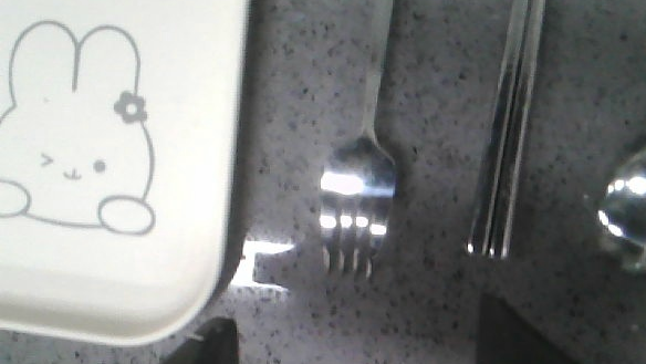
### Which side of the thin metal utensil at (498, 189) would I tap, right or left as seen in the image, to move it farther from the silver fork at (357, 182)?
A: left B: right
A

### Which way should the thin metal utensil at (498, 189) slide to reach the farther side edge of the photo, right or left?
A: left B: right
A

